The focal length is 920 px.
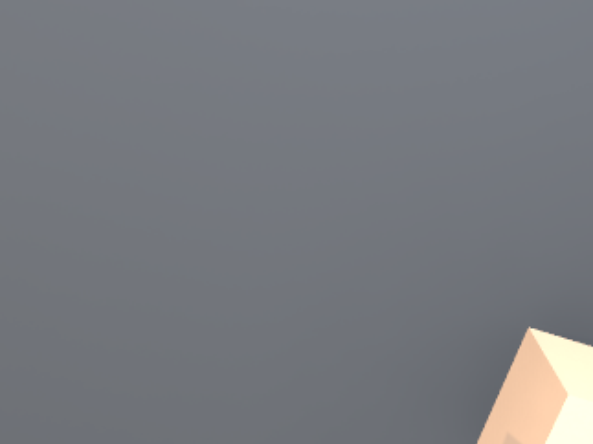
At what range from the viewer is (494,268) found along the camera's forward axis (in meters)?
0.144

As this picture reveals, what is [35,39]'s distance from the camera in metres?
0.134

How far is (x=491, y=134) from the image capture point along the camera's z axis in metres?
0.138

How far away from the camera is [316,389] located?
15.0 cm

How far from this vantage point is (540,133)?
0.138m

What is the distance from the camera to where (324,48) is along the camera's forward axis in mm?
134

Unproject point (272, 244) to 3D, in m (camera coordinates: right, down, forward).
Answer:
(-0.004, 0.004, 0.143)

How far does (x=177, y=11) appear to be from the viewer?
133 mm

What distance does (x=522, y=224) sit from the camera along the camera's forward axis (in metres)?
0.142

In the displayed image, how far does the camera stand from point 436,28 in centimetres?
13.4

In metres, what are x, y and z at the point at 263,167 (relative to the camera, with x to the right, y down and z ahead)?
(-0.005, -0.008, 0.140)
